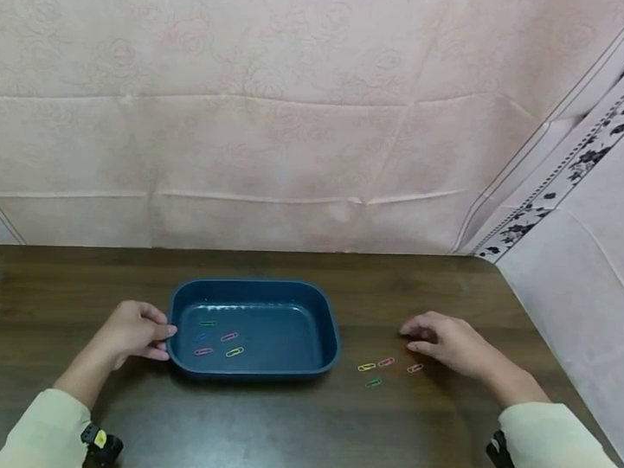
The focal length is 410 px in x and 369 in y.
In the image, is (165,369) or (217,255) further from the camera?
(217,255)

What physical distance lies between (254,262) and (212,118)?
34.3 cm

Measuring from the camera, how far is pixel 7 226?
0.62 metres

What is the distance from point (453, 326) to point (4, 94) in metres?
0.67

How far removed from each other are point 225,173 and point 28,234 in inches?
15.19

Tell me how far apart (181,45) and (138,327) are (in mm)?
369

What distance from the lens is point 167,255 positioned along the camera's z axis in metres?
0.74

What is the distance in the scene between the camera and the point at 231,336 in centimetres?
63.1

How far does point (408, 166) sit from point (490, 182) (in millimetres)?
176

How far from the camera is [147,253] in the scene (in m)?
0.74

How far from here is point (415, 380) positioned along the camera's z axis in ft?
2.20

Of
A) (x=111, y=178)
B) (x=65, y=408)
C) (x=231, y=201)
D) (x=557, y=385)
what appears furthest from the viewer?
(x=557, y=385)

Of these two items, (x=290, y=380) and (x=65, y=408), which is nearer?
(x=65, y=408)

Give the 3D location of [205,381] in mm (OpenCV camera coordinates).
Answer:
(-155, 238, 587)

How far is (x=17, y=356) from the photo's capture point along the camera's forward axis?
1.762 feet

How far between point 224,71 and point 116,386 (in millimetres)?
491

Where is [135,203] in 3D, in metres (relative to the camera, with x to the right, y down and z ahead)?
(-0.283, -0.053, 0.620)

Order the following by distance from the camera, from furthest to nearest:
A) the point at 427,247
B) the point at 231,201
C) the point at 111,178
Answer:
1. the point at 427,247
2. the point at 231,201
3. the point at 111,178

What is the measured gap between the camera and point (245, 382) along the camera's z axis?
60.0cm

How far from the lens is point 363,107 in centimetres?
52.3

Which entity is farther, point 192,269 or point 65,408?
point 192,269

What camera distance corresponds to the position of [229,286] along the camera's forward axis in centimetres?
65.6

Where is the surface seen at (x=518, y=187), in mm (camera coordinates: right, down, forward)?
(305, -80, 705)
